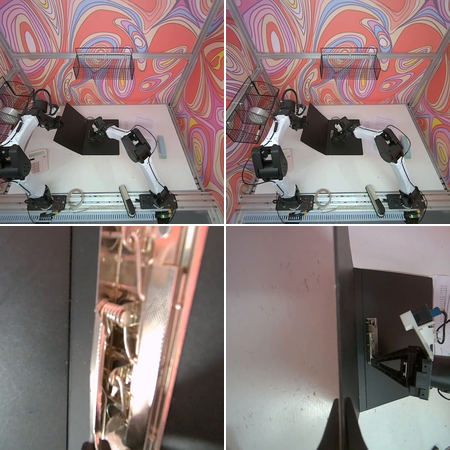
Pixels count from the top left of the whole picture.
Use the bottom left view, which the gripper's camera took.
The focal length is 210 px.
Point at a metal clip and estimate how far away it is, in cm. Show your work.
Location: (145, 340)
Endpoints: (94, 323), (183, 342)
Apparent size = √((183 - 94)² + (342 - 323)²) = 91 px
True size ≈ 3.6 cm
Depth = focal length · true size / apparent size = 210 · 3.6 / 91 = 8.3 cm
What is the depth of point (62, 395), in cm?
12.2
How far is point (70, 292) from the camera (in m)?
0.104
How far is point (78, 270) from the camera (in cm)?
9.7
